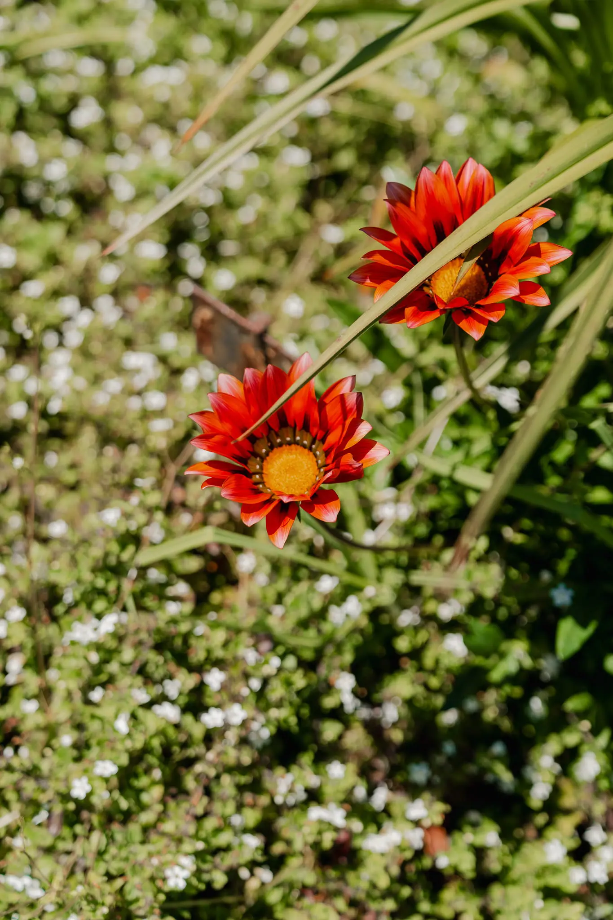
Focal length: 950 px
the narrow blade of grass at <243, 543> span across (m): 0.006
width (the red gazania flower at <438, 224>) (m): 0.066
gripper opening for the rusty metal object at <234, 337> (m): 0.029
